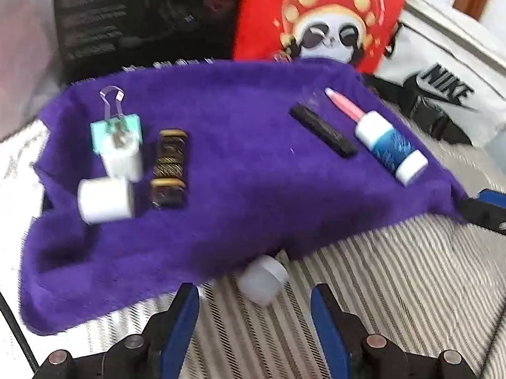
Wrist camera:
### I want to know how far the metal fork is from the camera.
Not in frame

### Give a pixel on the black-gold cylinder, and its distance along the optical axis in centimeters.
(170, 166), 18.4 cm

